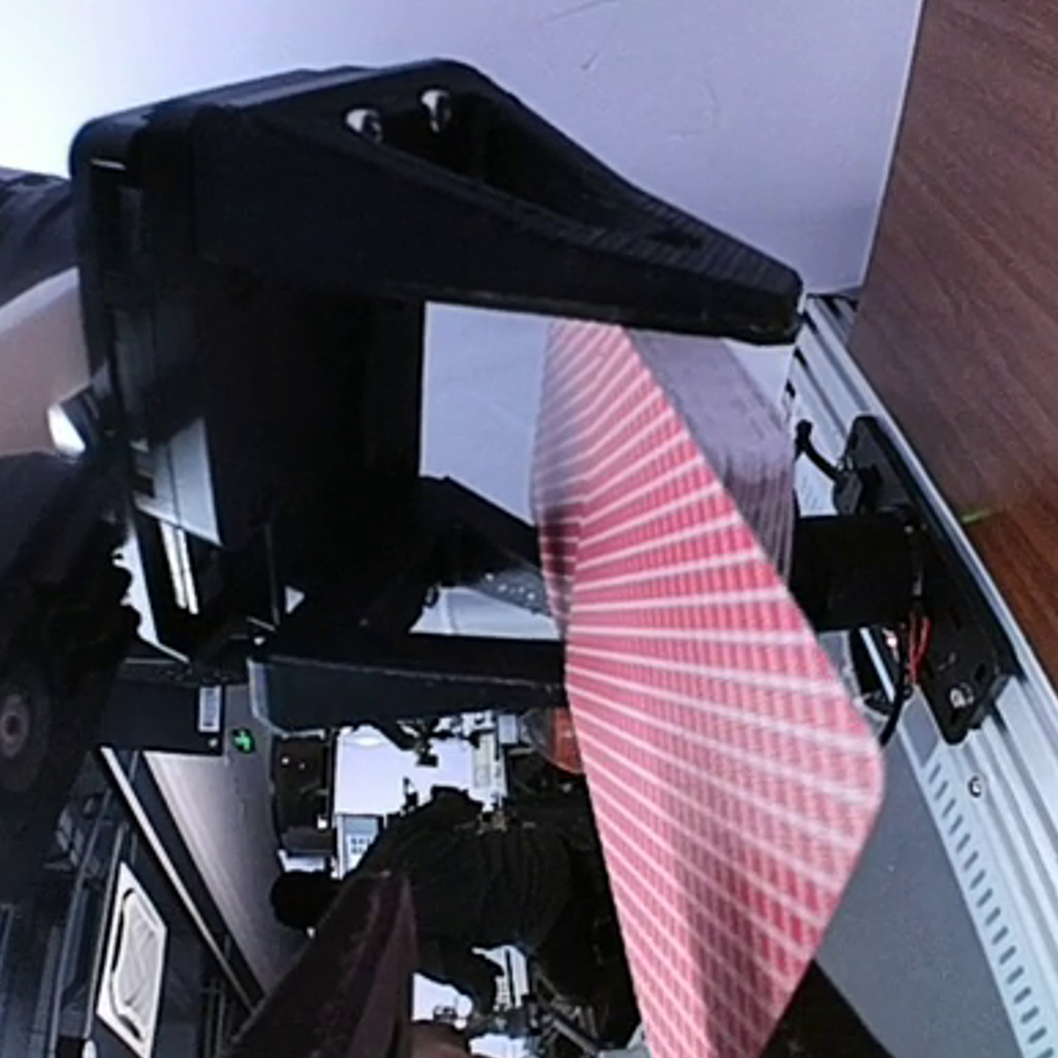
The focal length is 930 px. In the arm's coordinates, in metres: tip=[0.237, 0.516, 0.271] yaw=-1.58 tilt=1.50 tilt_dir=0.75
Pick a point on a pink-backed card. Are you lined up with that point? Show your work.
Pink-backed card: pixel (730, 755)
Where the gripper would land if it went straight down: (548, 925)
Offset right in the picture ≈ 0.023 m
Offset up in the picture ≈ 0.018 m
Picture right, in the arm's axes = (cos(yaw), sin(yaw)) = (cos(-1.58), sin(-1.58)) = (-0.009, -1.000)
Picture up, in the arm's axes = (-sin(yaw), cos(yaw)) = (1.000, -0.009)
Move = offset right × picture right + offset up × picture up = 0.023 × (-0.009, -1.000) + 0.018 × (1.000, -0.009) = (0.018, -0.023) m
Target = tip + move = (0.237, 0.516) + (0.018, -0.023) = (0.255, 0.493) m
Length of the move = √(0.018² + (-0.023)²) = 0.029 m
Lined up (within 0.02 m)? 0.029 ≥ 0.02, so no
